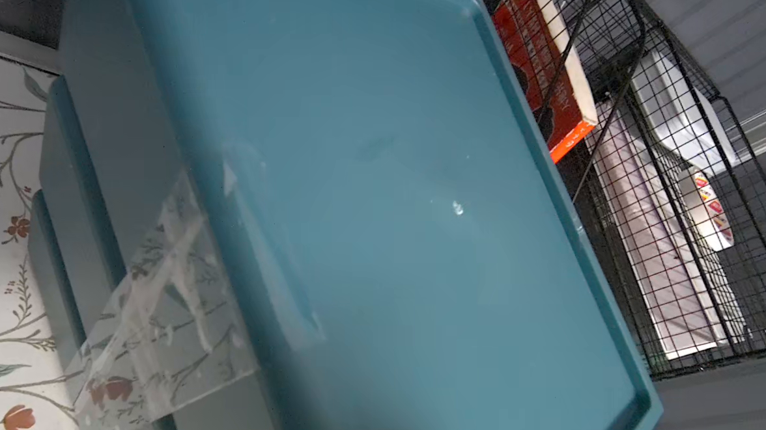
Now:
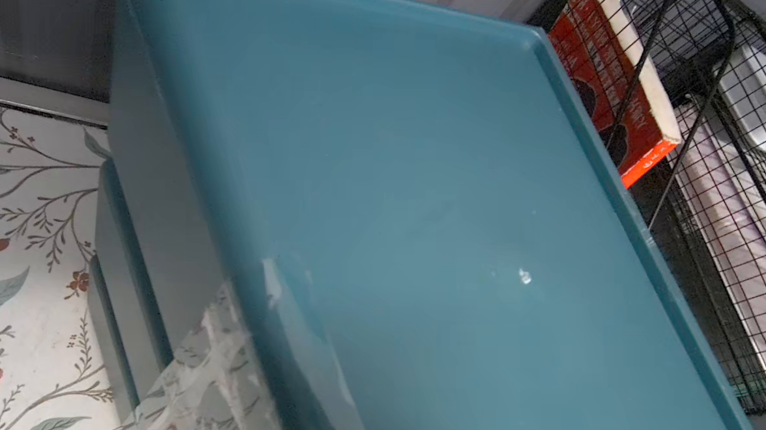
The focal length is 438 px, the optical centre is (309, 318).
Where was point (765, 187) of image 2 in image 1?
[665, 177]
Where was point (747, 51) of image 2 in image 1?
[655, 56]
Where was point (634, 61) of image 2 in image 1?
[561, 49]
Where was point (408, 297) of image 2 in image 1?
[353, 208]
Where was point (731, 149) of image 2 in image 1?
[640, 143]
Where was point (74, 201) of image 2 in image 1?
[13, 144]
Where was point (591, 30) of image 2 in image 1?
[526, 18]
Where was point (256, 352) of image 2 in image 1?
[213, 233]
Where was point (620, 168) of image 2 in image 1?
[547, 143]
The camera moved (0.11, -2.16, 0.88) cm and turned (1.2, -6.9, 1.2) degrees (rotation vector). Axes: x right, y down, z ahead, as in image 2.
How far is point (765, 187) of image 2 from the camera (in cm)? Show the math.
Same point in image 1: (665, 177)
Lens distortion: small, but non-square pixels can throw off triangulation
Depth ≈ 36.4 cm
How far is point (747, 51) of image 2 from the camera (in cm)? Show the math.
Same point in image 1: (655, 56)
Lens distortion: small, but non-square pixels can throw off triangulation
Depth ≈ 37.6 cm
